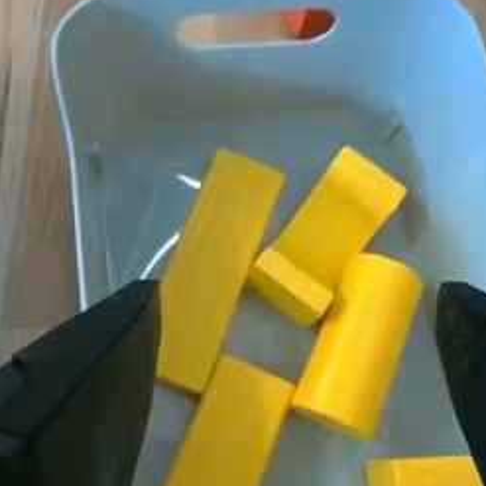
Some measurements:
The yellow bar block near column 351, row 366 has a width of 29 millimetres.
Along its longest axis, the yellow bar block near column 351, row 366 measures 62 millimetres.
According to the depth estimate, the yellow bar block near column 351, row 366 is 216 millimetres from the camera.
